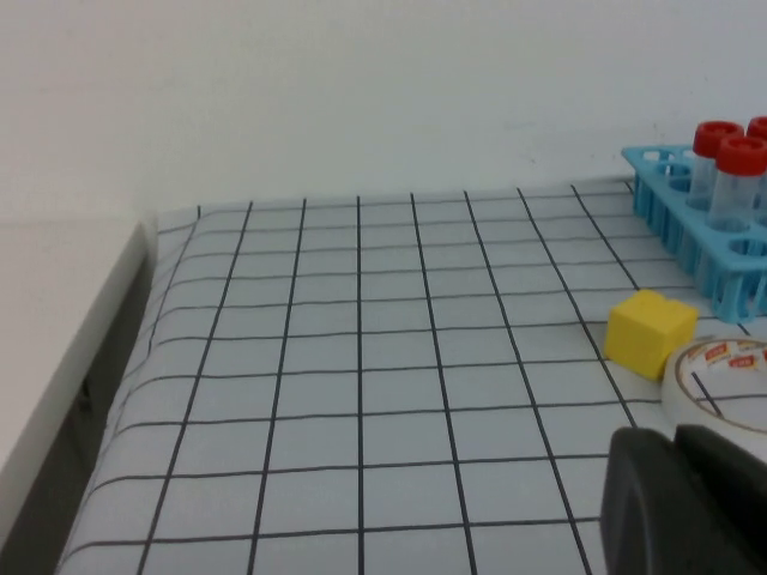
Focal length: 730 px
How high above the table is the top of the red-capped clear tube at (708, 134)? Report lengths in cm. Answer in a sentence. It reaches 10.0 cm.
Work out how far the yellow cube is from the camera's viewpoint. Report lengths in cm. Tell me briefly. Approximately 39.7 cm.
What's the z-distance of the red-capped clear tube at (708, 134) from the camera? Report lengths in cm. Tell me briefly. Around 45.5 cm.
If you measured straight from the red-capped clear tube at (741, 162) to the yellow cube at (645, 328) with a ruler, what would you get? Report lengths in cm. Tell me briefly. approx 12.3 cm
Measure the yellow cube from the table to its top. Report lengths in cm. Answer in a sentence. It's 3.5 cm tall.
